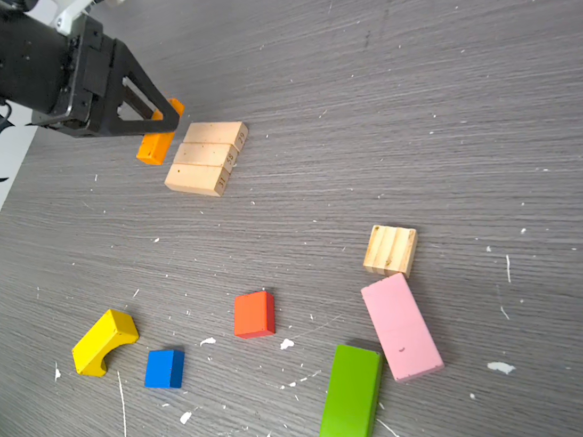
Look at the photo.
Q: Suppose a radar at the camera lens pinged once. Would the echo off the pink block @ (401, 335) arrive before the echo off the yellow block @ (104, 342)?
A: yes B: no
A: A
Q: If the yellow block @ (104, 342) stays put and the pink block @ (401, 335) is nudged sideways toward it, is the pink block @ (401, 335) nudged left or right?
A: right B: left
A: B
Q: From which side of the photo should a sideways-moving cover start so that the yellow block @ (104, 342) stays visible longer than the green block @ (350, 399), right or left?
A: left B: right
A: B
